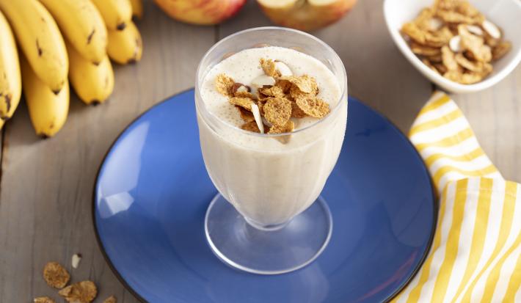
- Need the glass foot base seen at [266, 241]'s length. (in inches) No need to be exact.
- Maybe 3 in.
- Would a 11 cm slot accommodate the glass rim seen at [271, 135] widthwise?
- yes
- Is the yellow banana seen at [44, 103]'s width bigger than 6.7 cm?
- no
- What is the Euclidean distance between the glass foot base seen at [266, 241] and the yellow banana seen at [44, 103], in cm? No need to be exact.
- About 19 cm apart.
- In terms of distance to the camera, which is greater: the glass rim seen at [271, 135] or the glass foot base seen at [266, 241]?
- The glass foot base is farther.
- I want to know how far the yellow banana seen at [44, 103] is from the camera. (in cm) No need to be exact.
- Close to 69 cm.
